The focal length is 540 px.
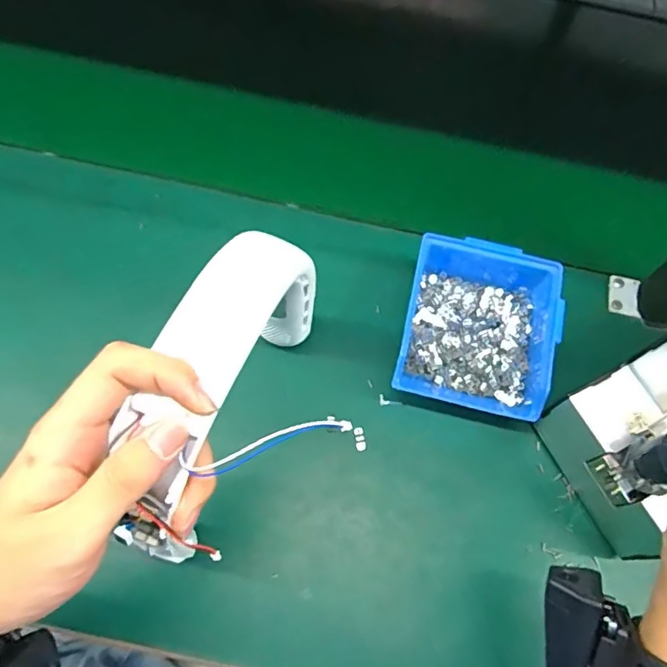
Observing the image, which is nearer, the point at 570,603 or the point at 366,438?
the point at 570,603

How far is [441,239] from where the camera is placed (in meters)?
0.459

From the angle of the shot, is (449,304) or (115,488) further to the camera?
(449,304)

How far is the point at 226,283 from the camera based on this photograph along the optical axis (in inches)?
11.11

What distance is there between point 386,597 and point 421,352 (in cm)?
19.7

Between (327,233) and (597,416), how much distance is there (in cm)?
29.0

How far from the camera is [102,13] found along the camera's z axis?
1635mm

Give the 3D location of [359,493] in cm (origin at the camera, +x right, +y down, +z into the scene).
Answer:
(2.2, 12.8, 42.7)

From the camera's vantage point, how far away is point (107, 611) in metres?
0.399

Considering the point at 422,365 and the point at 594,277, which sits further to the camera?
the point at 594,277

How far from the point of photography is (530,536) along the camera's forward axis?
1.370 ft

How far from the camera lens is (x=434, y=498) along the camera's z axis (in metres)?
0.426

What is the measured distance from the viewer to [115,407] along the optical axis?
0.250 meters

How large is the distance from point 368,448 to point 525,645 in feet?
0.610

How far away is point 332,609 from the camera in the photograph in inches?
15.41

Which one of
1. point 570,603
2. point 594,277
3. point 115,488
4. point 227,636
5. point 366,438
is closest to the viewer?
point 115,488

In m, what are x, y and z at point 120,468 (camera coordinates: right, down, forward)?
(-0.092, 0.059, 0.241)

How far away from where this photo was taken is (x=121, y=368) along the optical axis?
0.241 metres

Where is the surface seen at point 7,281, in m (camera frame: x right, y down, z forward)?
(-0.304, -0.047, 0.529)

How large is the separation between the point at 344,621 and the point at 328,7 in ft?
5.822

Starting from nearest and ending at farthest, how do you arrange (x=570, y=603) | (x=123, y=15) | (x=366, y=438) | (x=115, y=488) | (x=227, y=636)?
1. (x=115, y=488)
2. (x=570, y=603)
3. (x=227, y=636)
4. (x=366, y=438)
5. (x=123, y=15)

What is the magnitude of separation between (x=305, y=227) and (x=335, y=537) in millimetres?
285
